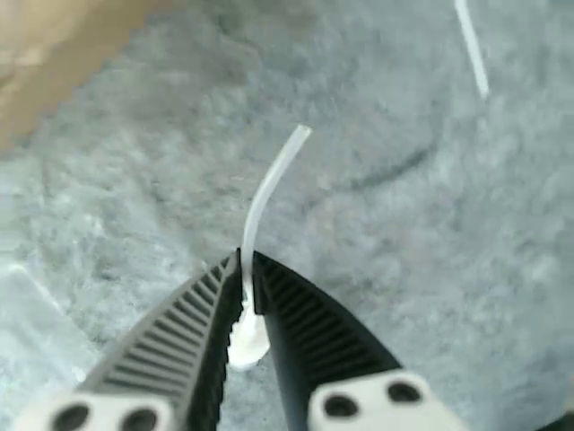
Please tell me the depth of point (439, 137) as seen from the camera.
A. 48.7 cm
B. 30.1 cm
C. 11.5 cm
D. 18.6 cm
D. 18.6 cm
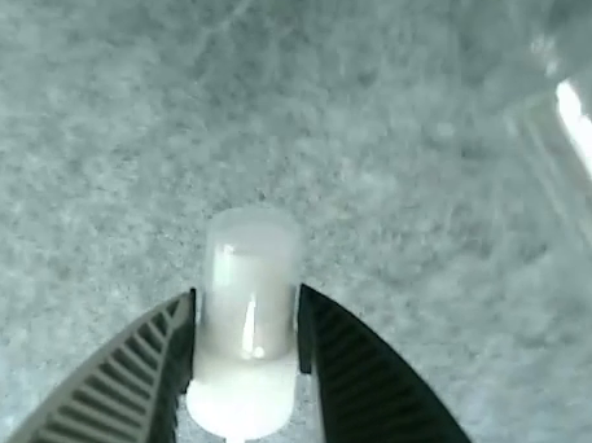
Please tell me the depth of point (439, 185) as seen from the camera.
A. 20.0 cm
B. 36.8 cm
A. 20.0 cm
